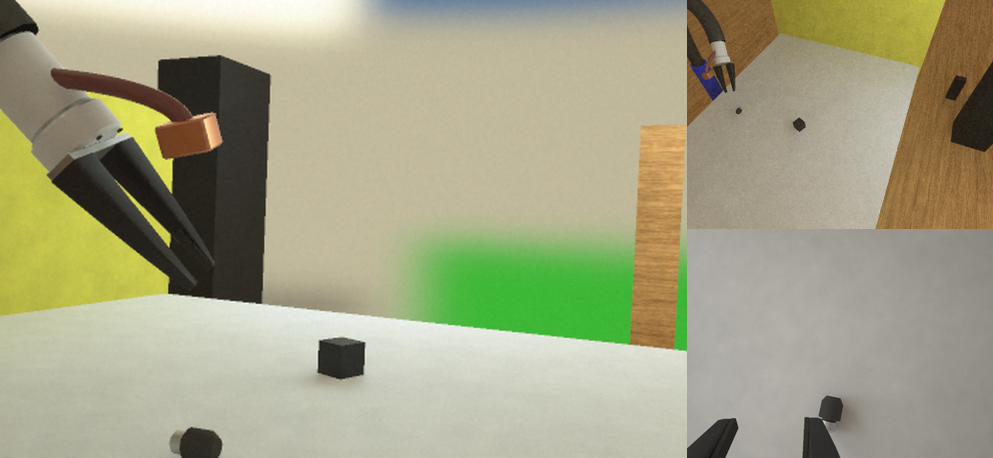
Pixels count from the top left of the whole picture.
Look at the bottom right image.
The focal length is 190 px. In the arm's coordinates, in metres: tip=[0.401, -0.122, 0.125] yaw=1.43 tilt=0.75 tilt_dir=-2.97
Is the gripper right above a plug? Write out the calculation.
Plug: at (831, 412)
Going straight down, the gripper lands at: (824, 414)
Offset right in the image: about 0.007 m
Offset up in the image: about 0.001 m
Image right, in the arm's axes = (cos(yaw), sin(yaw)) = (cos(1.43), sin(1.43)) = (0.140, 0.990)
Image up, in the arm's axes = (-sin(yaw), cos(yaw)) = (-0.990, 0.140)
Move = offset right * image right + offset up * image up = 0.007 * (0.140, 0.990) + 0.001 * (-0.990, 0.140) = (0.000, 0.007) m
Target = tip + move = (0.401, -0.122) + (0.000, 0.007) = (0.401, -0.115) m
Length of the move = sqrt(0.000^2 + 0.007^2) = 0.007 m
Lined up (within 0.02 m)? 0.007 < 0.02, so yes
